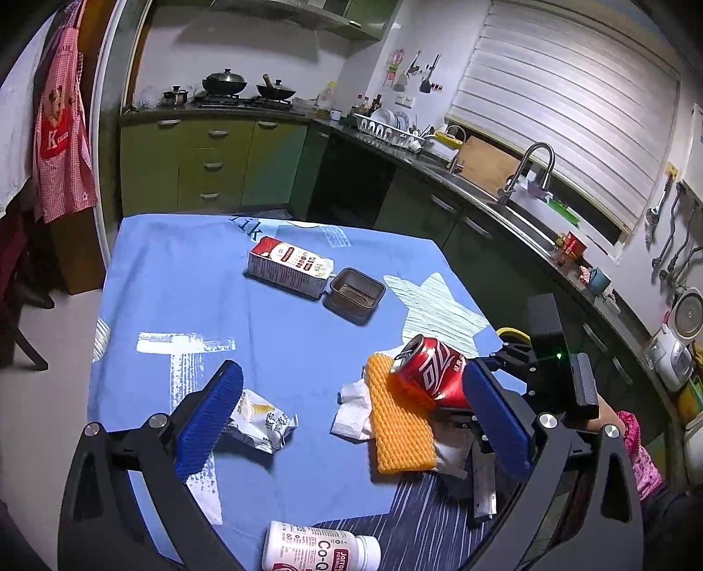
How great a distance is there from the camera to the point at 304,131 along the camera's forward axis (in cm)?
164.2

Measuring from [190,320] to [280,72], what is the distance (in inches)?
89.51

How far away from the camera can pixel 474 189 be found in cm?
122.3

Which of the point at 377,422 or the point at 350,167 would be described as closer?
the point at 377,422

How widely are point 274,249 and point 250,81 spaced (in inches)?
81.41

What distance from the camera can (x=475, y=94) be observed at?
128.5 cm

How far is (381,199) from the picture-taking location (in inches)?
51.79

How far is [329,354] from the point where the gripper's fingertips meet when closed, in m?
0.192

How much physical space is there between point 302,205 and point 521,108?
1.644 m

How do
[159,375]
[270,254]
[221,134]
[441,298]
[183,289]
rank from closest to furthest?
1. [159,375]
2. [183,289]
3. [270,254]
4. [441,298]
5. [221,134]

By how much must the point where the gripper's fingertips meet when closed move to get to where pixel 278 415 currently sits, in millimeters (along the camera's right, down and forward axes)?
(-61, 76, 84)

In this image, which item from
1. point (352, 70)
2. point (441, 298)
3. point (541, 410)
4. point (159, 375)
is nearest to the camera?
point (541, 410)

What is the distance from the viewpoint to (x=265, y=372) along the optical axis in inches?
10.65

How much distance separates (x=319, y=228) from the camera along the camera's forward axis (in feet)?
1.607

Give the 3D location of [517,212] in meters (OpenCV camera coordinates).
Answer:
(0.924, -0.424, 1.231)

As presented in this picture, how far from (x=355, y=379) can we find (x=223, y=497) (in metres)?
0.195

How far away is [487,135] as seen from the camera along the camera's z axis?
1.313 m

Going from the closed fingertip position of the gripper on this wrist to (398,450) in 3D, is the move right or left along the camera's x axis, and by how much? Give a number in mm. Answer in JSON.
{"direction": "right", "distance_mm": 47}

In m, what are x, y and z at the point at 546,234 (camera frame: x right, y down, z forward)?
(1.045, -0.292, 1.125)

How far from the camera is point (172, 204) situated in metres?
1.448

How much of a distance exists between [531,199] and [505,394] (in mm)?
1554

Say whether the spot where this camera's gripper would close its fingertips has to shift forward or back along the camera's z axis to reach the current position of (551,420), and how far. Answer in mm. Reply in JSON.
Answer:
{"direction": "back", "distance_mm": 69}

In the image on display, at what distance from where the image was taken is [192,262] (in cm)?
35.0

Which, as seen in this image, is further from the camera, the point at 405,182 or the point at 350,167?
the point at 350,167

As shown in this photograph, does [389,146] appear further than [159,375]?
Yes

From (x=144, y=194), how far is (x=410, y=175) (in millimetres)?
1578

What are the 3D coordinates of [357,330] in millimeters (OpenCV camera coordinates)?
(12, 54, 360)
